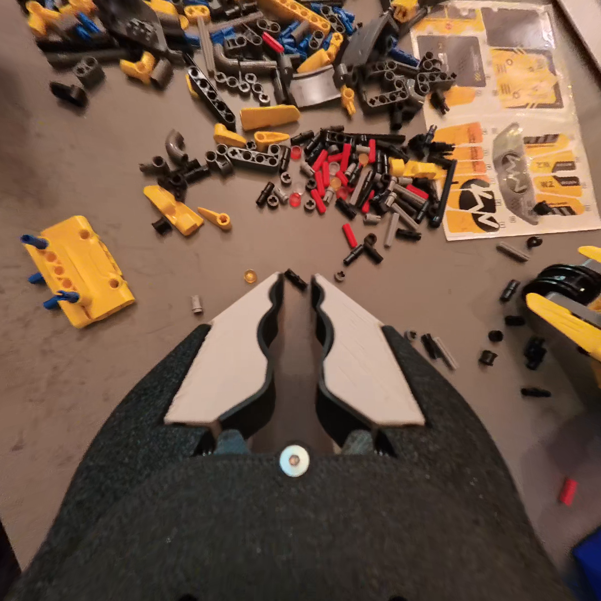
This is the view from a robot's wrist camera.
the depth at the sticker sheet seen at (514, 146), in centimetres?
~19.0 centimetres
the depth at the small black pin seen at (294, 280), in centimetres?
~15.5 centimetres
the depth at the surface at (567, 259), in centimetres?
~18.4 centimetres
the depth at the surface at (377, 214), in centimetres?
~17.0 centimetres
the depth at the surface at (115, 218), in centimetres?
~15.1 centimetres
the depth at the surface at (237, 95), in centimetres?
~16.8 centimetres
